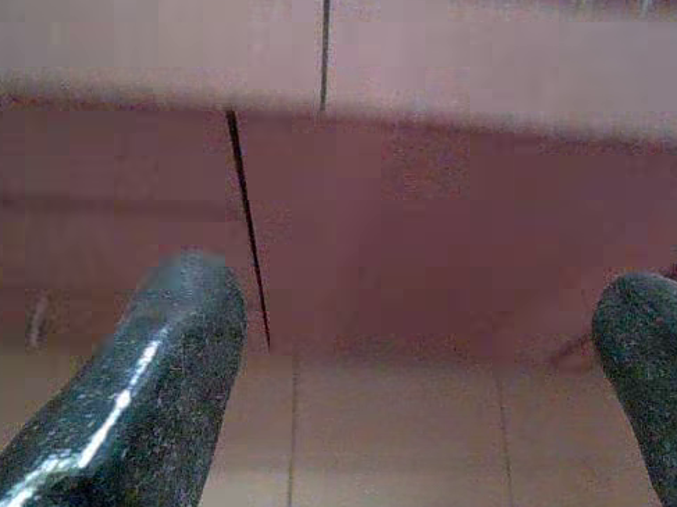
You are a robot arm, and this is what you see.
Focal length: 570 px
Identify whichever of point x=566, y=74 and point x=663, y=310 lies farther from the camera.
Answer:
Point x=566, y=74.
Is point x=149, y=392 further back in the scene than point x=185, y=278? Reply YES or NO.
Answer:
NO.
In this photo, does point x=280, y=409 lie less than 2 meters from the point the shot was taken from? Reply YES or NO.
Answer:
YES.
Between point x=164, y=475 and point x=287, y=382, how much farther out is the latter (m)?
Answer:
0.700 meters.
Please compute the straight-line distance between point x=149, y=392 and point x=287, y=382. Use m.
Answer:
0.722 meters.
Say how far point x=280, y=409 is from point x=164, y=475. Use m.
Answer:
0.707 meters.
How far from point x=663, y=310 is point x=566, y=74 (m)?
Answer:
0.146 meters.
